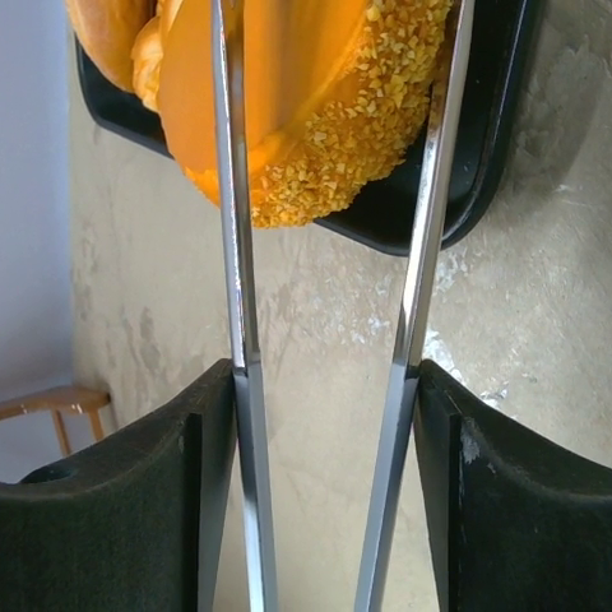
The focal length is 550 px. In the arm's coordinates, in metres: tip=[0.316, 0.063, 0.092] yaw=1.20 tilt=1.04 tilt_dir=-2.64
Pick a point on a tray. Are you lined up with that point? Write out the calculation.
Tray: pixel (372, 222)
Going straight down, the gripper lands at: (501, 317)
Error right in the image ≈ -0.044 m
Error up in the image ≈ 0.030 m
Image right, in the arm's axes = (cos(yaw), sin(yaw)) = (cos(1.20), sin(1.20)) = (0.362, 0.932)
Image up, in the arm's axes = (-sin(yaw), cos(yaw)) = (-0.932, 0.362)
Move = error right × image right + error up × image up = -0.044 × (0.362, 0.932) + 0.030 × (-0.932, 0.362) = (-0.044, -0.030) m
Goal = tip + move = (0.316, 0.063) + (-0.044, -0.030) = (0.272, 0.033) m
Distance to move = √((-0.044)² + (-0.030)²) = 0.053 m
Lined up (within 0.02 m)? 0.053 ≥ 0.02, so no
